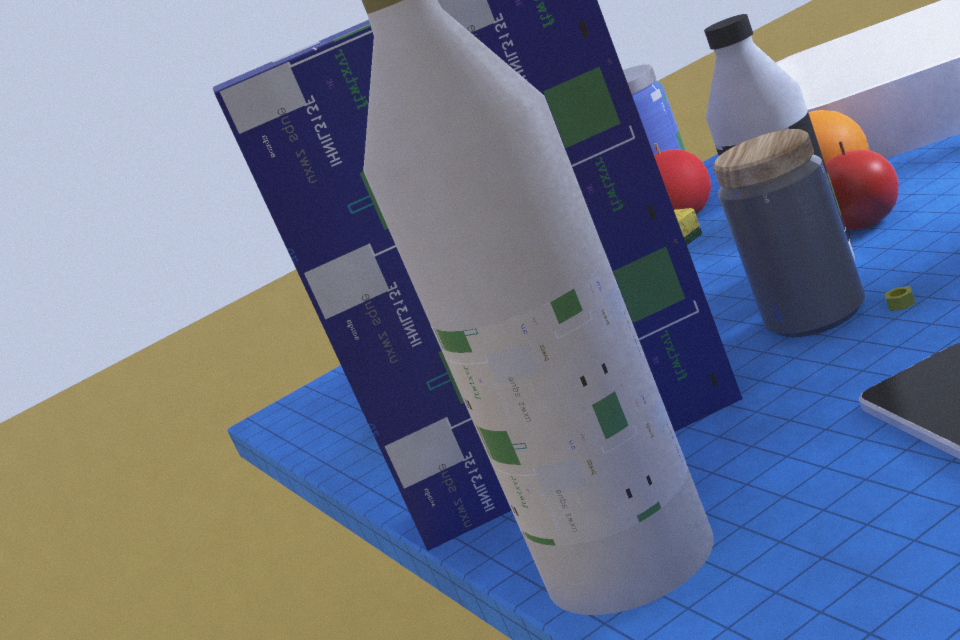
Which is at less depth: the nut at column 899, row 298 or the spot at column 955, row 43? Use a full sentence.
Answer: Between the nut at column 899, row 298 and the spot at column 955, row 43, the one closer to the camera is the nut at column 899, row 298.
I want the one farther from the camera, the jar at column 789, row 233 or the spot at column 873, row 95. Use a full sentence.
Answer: Of the jar at column 789, row 233 and the spot at column 873, row 95, the one farther from the camera is the spot at column 873, row 95.
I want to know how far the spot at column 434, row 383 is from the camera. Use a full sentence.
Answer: Seen from the camera, the spot at column 434, row 383 lies at a depth of 28.2 inches.
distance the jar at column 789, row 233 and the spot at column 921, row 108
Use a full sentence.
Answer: The distance of the jar at column 789, row 233 from the spot at column 921, row 108 is about 13.9 inches.
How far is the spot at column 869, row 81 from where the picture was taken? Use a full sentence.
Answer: The range from the camera to the spot at column 869, row 81 is 51.0 inches.
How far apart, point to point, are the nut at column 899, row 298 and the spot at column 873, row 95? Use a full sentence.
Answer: From the nut at column 899, row 298 to the spot at column 873, row 95 it is 13.0 inches.
